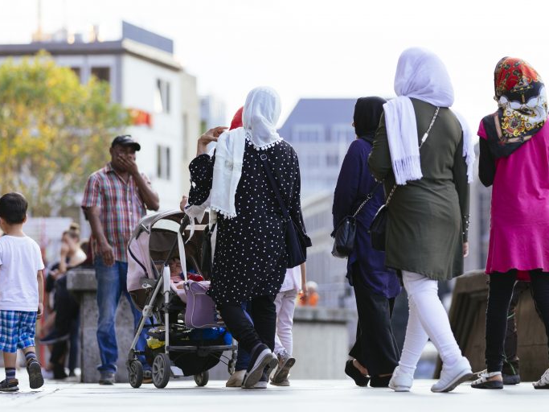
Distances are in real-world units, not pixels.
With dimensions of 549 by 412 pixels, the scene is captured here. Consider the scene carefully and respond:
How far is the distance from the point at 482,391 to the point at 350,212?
2931mm

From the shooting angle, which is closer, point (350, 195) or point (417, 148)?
point (417, 148)

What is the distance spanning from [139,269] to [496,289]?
431cm

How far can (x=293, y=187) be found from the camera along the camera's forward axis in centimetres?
1786

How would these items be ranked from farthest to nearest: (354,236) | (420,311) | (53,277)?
(53,277)
(354,236)
(420,311)

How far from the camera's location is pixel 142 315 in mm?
19408

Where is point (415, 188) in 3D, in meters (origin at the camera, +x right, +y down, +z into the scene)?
(0.81, -0.10, 15.36)

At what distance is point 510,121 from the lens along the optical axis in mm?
16294

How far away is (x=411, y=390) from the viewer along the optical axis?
16.2m

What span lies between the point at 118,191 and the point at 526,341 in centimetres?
426

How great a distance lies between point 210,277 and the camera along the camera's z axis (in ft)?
63.0

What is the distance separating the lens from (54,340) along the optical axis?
28.6m

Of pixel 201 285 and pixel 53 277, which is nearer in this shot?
pixel 201 285

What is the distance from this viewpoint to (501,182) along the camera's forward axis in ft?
53.3

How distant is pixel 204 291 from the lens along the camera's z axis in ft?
59.6

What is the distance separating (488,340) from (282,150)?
6.93ft

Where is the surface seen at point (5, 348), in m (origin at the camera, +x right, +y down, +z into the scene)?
(-1.79, 0.95, 17.77)

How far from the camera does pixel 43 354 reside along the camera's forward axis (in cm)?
3873

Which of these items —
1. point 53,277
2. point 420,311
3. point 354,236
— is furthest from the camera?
point 53,277

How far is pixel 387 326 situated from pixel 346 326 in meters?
22.9

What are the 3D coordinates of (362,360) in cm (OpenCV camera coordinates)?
(61, 107, 1855)

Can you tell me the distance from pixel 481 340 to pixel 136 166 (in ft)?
19.4

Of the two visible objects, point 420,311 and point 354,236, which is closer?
point 420,311
